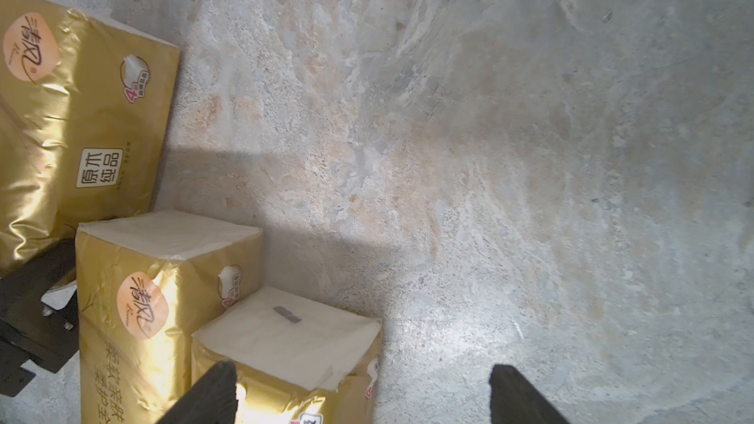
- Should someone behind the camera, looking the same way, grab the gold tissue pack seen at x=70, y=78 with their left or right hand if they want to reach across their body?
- right
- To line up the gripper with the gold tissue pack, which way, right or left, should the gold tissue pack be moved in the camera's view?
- right
